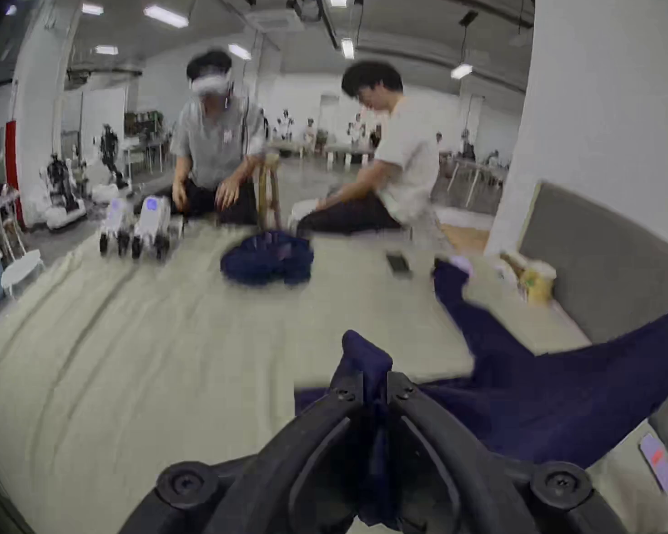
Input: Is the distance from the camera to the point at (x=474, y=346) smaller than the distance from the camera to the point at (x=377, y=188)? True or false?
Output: True.
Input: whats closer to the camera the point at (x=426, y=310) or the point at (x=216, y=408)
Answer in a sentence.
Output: In this photo, of the point at (x=426, y=310) and the point at (x=216, y=408), the one closer to the camera is the point at (x=216, y=408).
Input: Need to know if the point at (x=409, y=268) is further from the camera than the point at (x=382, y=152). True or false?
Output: False.
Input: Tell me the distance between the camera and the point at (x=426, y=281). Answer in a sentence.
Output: The camera sees the point at (x=426, y=281) at a depth of 719 mm.
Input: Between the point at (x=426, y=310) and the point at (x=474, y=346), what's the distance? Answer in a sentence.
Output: The Euclidean distance from the point at (x=426, y=310) to the point at (x=474, y=346) measures 153 mm.
